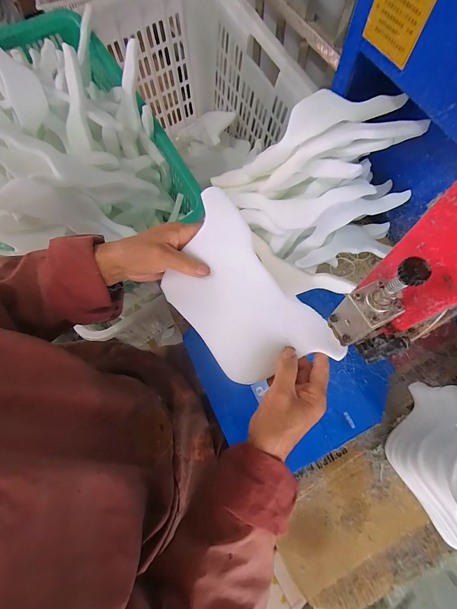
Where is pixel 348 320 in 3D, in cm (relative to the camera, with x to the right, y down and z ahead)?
(11.1, 1.5, 26.9)

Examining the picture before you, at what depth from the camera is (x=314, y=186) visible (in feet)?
1.612

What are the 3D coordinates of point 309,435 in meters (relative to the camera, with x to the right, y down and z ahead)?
(0.140, 0.227, 0.497)

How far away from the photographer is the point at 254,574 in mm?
288

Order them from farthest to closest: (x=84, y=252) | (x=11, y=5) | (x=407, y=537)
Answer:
(x=11, y=5)
(x=407, y=537)
(x=84, y=252)

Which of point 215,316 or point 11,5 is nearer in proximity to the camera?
point 215,316

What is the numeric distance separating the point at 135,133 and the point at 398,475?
0.770 m

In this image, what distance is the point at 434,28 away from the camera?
29.7 centimetres

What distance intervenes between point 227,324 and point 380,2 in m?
0.415

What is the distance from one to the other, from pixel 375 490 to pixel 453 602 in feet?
1.150

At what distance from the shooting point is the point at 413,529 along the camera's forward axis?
0.442 m

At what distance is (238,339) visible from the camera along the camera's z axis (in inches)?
14.41

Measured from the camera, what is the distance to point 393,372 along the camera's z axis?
1.710 ft

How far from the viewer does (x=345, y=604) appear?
420 mm

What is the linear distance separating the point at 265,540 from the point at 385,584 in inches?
11.69

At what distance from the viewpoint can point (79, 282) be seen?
1.137 feet

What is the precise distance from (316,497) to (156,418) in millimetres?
286

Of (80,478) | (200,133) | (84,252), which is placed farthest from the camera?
(200,133)

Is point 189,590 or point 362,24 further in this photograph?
point 362,24

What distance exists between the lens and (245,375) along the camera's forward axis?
354mm

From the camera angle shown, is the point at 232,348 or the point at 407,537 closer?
the point at 232,348

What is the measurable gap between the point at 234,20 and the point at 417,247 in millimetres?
789

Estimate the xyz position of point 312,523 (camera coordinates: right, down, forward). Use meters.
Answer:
(0.130, 0.341, 0.448)
